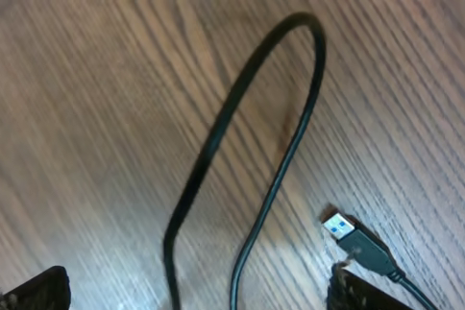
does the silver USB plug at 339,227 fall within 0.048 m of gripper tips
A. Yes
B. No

B.

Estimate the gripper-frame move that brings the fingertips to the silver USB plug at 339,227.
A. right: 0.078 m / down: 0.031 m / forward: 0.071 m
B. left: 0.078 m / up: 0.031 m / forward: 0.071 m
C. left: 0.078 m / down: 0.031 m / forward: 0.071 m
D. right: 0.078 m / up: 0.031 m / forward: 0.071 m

A.

